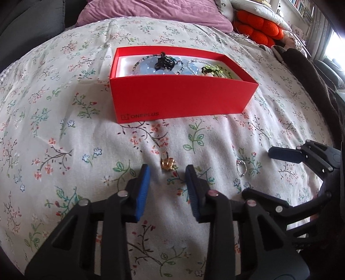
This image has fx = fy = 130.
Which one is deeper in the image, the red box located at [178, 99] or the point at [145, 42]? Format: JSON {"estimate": "point at [145, 42]"}
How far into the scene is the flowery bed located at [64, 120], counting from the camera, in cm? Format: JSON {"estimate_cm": 12.4}
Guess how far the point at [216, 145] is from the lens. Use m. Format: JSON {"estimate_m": 0.143}
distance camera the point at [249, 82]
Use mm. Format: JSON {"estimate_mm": 131}
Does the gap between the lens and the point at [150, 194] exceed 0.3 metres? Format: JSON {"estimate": false}
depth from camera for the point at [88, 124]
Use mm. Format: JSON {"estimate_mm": 129}
